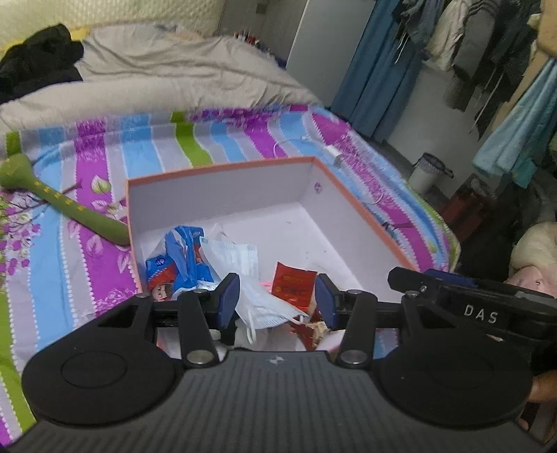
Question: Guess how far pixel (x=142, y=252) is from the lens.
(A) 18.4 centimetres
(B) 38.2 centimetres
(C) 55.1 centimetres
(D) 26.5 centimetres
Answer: (B)

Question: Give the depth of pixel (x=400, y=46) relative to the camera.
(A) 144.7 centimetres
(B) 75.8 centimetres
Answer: (A)

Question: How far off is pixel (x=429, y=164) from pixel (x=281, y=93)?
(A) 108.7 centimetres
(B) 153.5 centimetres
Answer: (B)

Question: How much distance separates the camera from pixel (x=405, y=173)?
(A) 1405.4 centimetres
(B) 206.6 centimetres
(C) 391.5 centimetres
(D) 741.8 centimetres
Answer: (B)

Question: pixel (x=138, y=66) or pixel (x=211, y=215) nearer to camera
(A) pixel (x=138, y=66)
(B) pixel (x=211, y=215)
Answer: (B)

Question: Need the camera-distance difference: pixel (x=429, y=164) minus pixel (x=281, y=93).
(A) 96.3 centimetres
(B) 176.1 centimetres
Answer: (A)

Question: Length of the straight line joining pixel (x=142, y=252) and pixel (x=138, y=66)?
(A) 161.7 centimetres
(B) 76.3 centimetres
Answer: (B)

